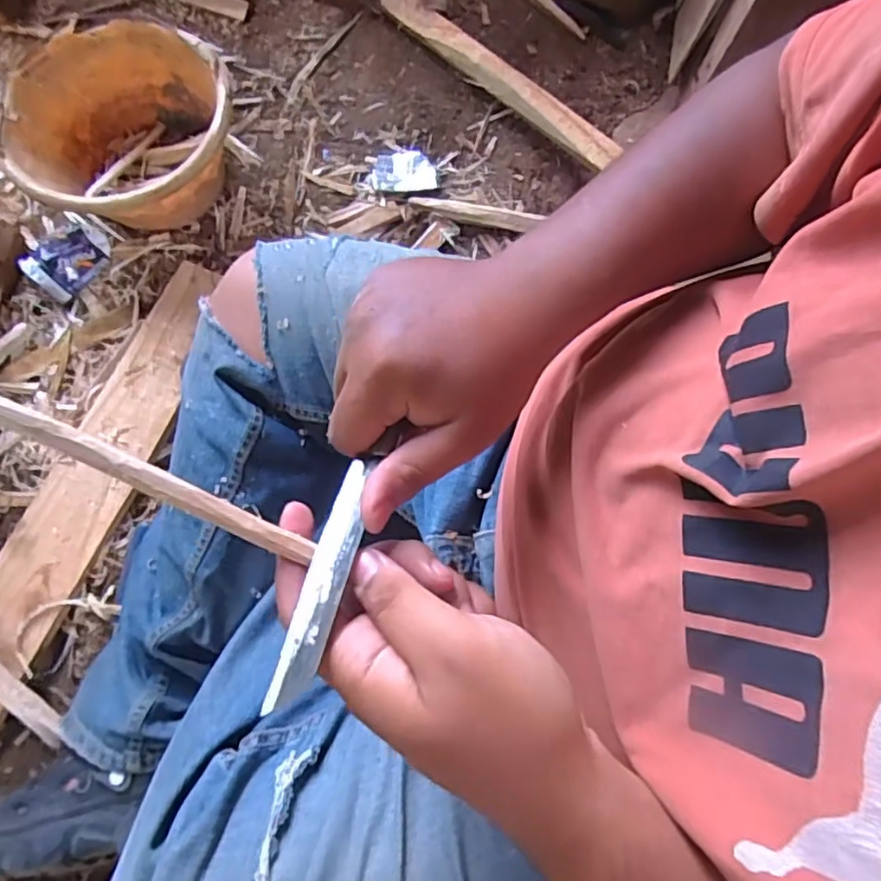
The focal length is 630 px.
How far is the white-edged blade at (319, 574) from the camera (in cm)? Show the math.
Opposite edges: (366, 461), (283, 707)
Actual size ≈ 11.2 cm
Apparent size = √((366 - 283)² + (707 - 461)²) = 260 px
Distance = focal length · actual size / apparent size = 630 · 11.2 / 260 = 27.1 cm
